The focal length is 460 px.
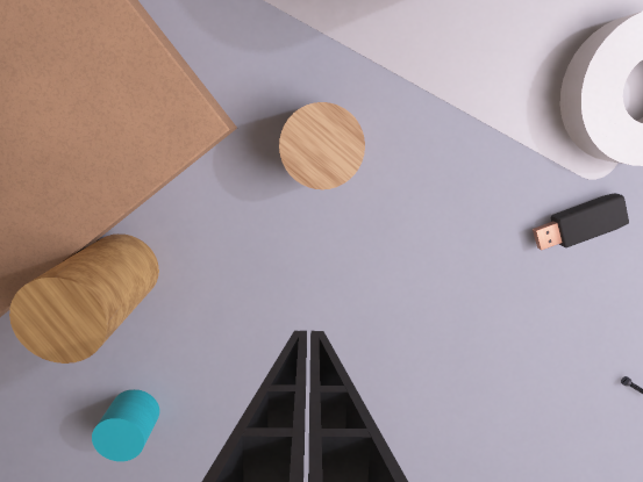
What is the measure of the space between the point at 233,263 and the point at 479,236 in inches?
5.41

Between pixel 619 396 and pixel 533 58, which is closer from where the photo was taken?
pixel 533 58

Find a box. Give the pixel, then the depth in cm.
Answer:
(58,124), 20.7 cm

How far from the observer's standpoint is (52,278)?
182 millimetres

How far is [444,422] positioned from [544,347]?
0.251 feet

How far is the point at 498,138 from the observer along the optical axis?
23.8 centimetres

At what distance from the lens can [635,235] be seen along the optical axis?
254 millimetres

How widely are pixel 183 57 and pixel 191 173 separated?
56 millimetres

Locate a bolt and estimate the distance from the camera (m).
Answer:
[628, 382], 0.273 m

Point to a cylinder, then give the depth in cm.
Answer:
[322,145], 20.4 cm

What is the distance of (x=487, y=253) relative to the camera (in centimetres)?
25.5

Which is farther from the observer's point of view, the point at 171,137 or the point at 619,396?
the point at 619,396

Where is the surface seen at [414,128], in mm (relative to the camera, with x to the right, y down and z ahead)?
(48, -58, 235)

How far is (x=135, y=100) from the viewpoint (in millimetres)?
205

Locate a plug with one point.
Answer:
[583, 222]

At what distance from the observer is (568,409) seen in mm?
284

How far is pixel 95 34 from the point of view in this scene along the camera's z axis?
7.78 inches

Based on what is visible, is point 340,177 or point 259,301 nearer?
point 340,177

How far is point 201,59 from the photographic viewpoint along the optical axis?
0.224 meters

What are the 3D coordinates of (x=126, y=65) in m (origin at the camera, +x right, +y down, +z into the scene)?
(-0.086, -0.077, 0.201)
